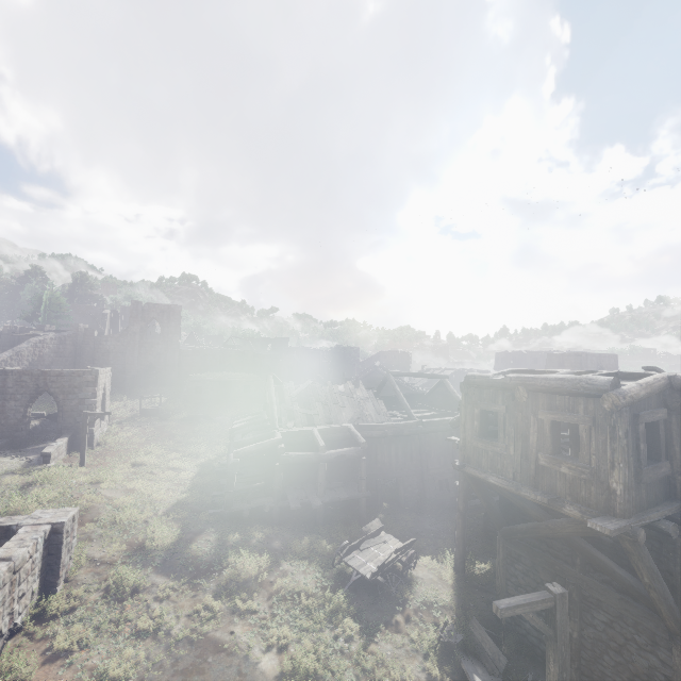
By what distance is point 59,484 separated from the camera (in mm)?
17266

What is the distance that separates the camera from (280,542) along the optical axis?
15.0 m

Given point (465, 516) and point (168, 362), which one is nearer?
point (465, 516)

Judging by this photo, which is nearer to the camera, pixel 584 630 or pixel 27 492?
pixel 584 630

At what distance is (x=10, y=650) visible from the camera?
9.08 m

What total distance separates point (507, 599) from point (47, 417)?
114ft

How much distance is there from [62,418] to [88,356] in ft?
69.5

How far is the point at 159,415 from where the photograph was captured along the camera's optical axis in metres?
34.4

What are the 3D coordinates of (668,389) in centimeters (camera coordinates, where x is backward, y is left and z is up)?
(-848, -817, -123)

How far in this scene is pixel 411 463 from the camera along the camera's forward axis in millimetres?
21703

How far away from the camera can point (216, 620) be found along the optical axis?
35.1 feet

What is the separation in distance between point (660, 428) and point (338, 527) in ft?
45.7

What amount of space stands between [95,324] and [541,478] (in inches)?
3033

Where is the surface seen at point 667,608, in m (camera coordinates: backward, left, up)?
(-7.68, -7.38, -6.03)

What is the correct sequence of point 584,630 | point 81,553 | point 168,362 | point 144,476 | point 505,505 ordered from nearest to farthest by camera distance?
point 584,630, point 505,505, point 81,553, point 144,476, point 168,362

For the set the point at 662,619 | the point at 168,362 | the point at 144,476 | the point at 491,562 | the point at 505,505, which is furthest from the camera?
the point at 168,362

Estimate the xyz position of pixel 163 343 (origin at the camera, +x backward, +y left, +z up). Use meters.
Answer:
(-45.44, 23.64, -0.35)

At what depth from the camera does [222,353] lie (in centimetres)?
4866

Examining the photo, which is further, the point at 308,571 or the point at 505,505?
the point at 308,571

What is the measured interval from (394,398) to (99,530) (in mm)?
21995

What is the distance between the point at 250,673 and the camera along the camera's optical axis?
9258mm

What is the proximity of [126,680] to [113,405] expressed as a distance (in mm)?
31965

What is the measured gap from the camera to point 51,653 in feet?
29.8
